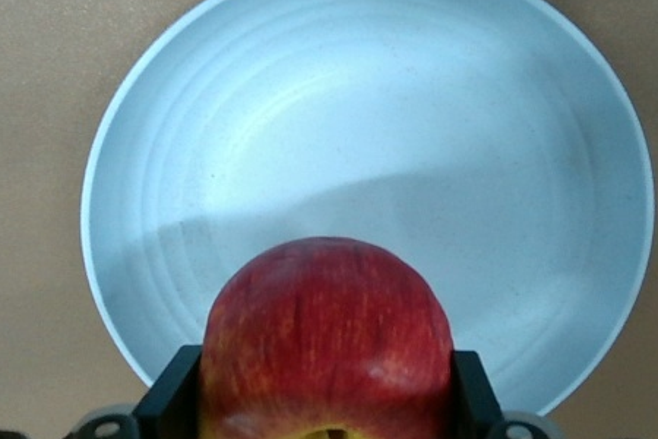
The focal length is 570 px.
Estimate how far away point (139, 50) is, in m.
0.200
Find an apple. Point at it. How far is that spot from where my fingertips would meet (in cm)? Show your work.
Where the fingertips would meet: pixel (328, 394), depth: about 16.4 cm
Apple: pixel (325, 416), depth: about 12.7 cm
Forward = object depth - fingertip depth = 12.7 - 16.4 = -3.7 cm
Right of the fingertips: about 0.2 cm
Down from the fingertips: about -0.9 cm
Total distance = sqrt(forward^2 + right^2 + down^2) = sqrt((-3.7)^2 + 0.2^2 + (-0.9)^2) = 3.8 cm
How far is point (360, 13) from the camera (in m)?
0.189
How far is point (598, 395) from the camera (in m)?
0.256
